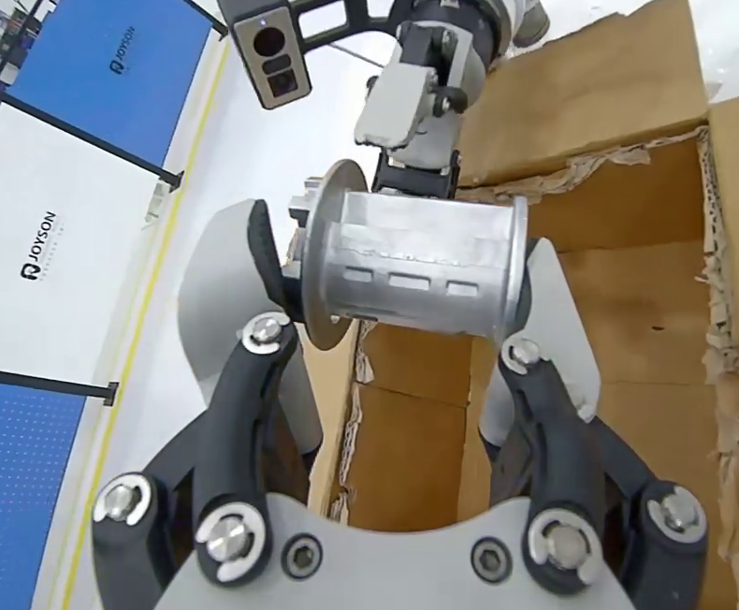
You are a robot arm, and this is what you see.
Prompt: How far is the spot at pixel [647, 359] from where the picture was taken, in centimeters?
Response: 33.7 centimeters

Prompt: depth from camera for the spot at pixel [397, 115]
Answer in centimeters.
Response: 19.9 centimeters

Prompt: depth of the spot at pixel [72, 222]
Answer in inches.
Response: 101.7 inches

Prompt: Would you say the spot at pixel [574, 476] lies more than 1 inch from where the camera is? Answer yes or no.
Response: yes

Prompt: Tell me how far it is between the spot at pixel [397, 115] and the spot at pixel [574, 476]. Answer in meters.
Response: 0.174 meters

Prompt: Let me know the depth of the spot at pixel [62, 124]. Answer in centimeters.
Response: 255.3 centimeters

